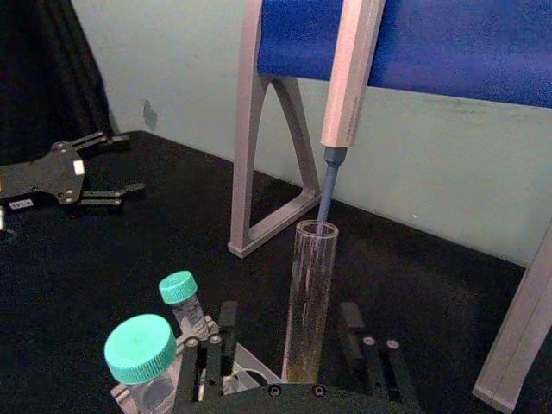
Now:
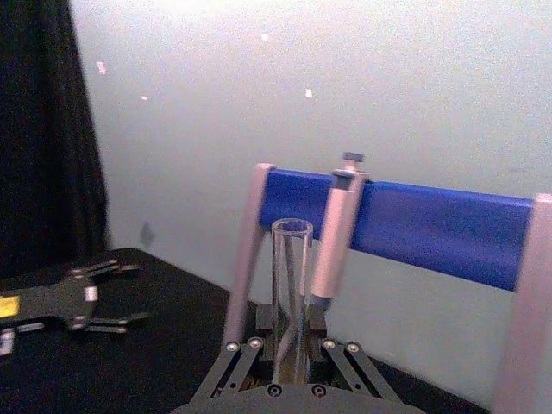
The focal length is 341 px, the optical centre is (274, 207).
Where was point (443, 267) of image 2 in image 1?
[493, 93]
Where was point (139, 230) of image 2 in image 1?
[141, 111]
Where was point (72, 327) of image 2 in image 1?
[63, 201]
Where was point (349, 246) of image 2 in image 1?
[368, 80]
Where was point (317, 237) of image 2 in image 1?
[328, 77]
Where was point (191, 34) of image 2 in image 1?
out of view
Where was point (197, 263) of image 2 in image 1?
[205, 139]
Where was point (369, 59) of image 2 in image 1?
out of view
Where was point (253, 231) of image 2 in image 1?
[251, 81]
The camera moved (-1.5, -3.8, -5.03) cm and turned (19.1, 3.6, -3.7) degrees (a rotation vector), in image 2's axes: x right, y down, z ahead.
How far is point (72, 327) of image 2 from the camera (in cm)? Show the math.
In image 1: (63, 201)
Lens distortion: small
Corrected for the turn = (63, 201) rotated by (-19.1, -3.6, 3.7) degrees = (18, 305)
Shift in x = 18 - 72 = -54 px
Pixels from centre = 18 - 274 = -256 px
Depth = (focal length * move right - pixels from centre * move ahead) / shift = (341 * (-1.5) - (-256) * (-5.03)) / (-54) = (-511.5 - 1287.68) / (-54) = -1799.18 / (-54) = 33.3 cm
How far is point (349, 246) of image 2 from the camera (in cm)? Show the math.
In image 1: (368, 80)
Lens distortion: small
Corrected for the turn = (368, 80) rotated by (-19.1, -3.6, 3.7) degrees = (344, 205)
Shift in y = 205 - 246 = -41 px
Pixels from centre = 205 - 207 = -2 px
Depth = (focal length * move down - pixels from centre * move ahead) / shift = (341 * (-3.8) - (-2) * (-5.03)) / (-41) = (-1295.8 - 10.06) / (-41) = -1305.86 / (-41) = 31.9 cm
